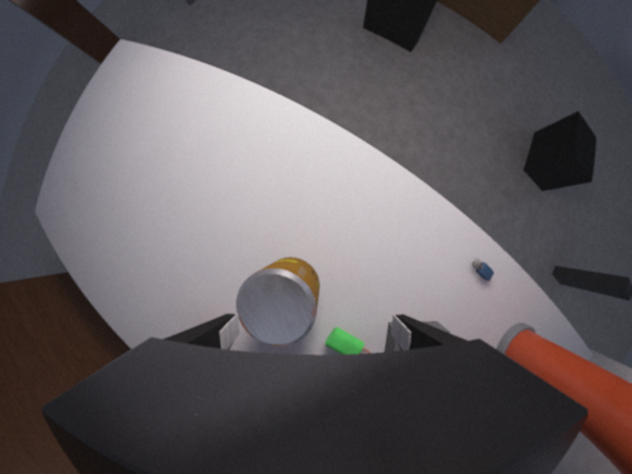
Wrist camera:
1. What's the horizontal offset of the plug at <483, 269> from the tool tip in this view (cm)? Just the number. Positive means right.
23.8
2. Estimate the distance from the fingertips to the charger at <345, 343>. Answer in cm. Just the number.
16.8
3. Estimate the distance from the fingertips to the can. Answer in cm. Just the number.
6.3
4. In the gripper's own coordinates, how far up or down is the point at <209, 231> from its approach axis (cm)? Just the number. Positive means up.
6.2
5. my fingertips and the point at <378, 225>: how far apart (cm)? Just the number.
19.2
6. Looking at the image, is the point at <249, 304> situated on the gripper's left or right?
left
7. Along the line the hand is pointing, how far ahead of the fingertips does the plug at <483, 269> lie (cm)? Just the number.
14.1
